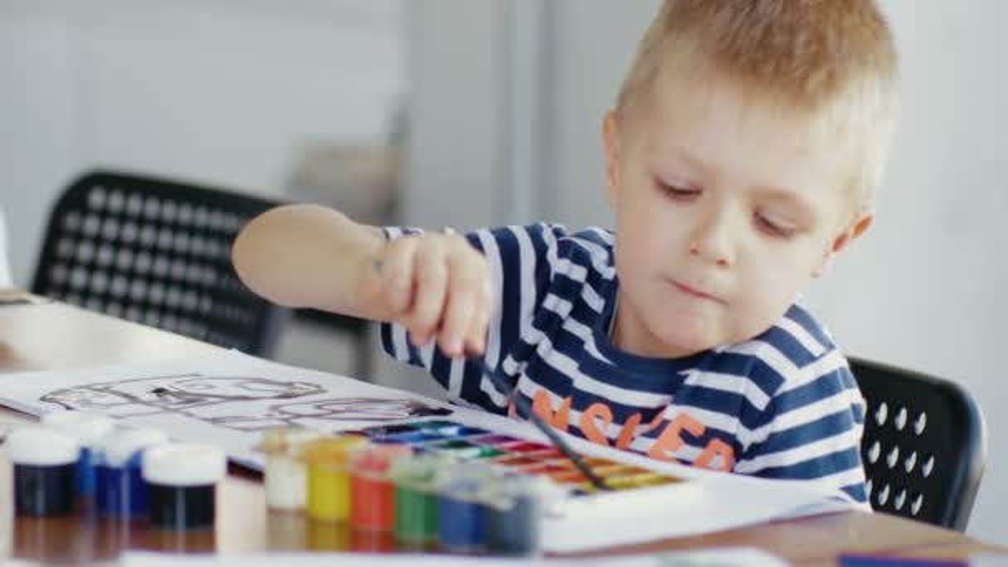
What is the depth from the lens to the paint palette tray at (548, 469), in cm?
140.1
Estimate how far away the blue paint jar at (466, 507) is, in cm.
129.2
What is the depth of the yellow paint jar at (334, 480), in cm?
133.8
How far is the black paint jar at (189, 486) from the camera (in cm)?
132.8
